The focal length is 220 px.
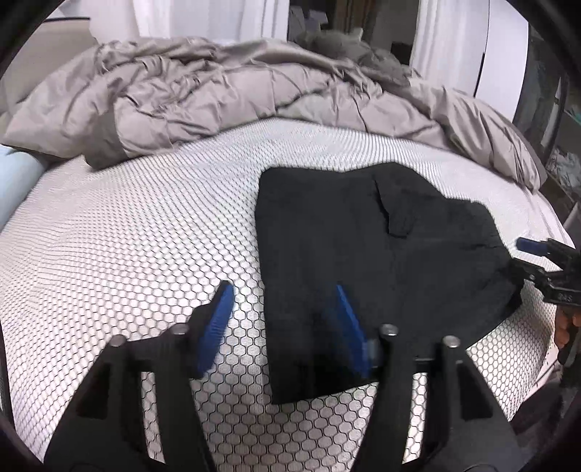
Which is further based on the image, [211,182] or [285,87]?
[285,87]

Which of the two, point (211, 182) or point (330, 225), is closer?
point (330, 225)

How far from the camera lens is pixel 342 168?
357 millimetres

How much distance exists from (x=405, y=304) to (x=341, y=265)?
0.066 meters

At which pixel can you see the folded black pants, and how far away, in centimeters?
(377, 261), 18.9 centimeters

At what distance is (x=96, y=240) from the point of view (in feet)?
0.670

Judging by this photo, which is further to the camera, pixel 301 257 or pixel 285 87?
pixel 285 87

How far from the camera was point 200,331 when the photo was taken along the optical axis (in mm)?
77

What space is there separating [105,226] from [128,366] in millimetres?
246

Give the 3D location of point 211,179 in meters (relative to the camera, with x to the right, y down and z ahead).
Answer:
(-0.103, -0.074, 0.312)

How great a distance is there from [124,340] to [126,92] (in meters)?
0.557

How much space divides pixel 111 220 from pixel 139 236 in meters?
0.066

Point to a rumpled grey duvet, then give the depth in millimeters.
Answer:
[225, 98], 427 millimeters

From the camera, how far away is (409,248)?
0.203m

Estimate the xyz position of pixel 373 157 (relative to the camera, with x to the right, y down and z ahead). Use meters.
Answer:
(0.178, -0.144, 0.404)

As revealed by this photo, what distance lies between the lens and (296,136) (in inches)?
17.68

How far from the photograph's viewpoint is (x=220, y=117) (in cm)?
40.7

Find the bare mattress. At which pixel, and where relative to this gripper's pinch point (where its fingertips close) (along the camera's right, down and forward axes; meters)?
(127, 247), offset (-0.170, -0.017, 0.075)

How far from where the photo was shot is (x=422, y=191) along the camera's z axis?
0.277m

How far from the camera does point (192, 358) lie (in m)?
0.065
